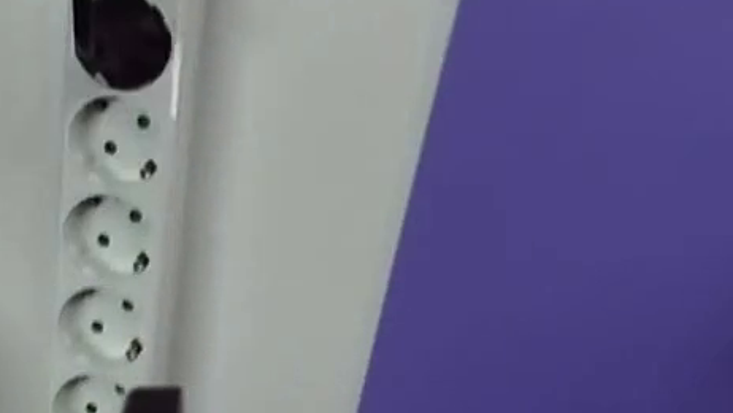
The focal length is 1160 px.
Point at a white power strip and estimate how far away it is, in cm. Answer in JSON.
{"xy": [126, 129], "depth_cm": 49.2}
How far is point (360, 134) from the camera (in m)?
0.504
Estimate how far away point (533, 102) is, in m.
0.488
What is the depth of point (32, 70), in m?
0.512
